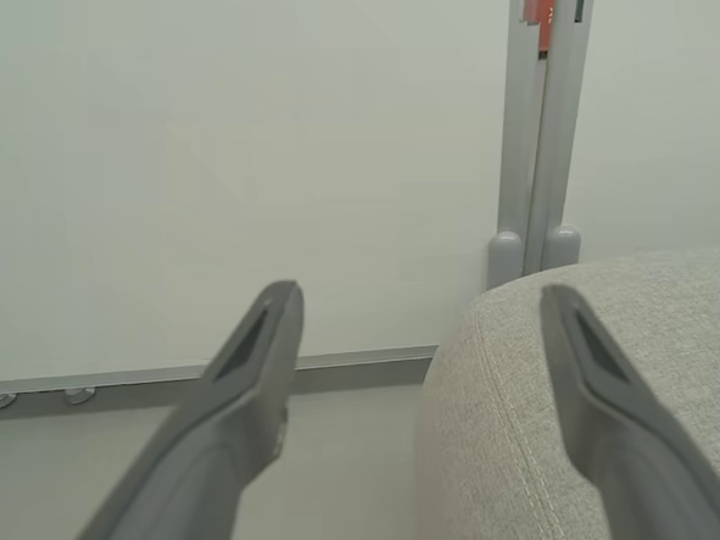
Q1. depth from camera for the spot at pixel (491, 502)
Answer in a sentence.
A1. Along the camera's viewing axis, the spot at pixel (491, 502) is 295 millimeters out.

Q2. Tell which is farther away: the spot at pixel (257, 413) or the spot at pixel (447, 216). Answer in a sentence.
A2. Of the spot at pixel (257, 413) and the spot at pixel (447, 216), the camera is farther from the spot at pixel (447, 216).

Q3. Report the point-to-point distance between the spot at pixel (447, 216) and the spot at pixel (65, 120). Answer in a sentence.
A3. The spot at pixel (447, 216) and the spot at pixel (65, 120) are 417 millimeters apart.

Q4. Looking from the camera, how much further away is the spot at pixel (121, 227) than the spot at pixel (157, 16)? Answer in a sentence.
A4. Measured from the camera, the spot at pixel (121, 227) sits behind the spot at pixel (157, 16) by 102 millimeters.

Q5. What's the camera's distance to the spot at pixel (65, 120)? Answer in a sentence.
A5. The spot at pixel (65, 120) lies at roughly 634 millimeters from the camera.

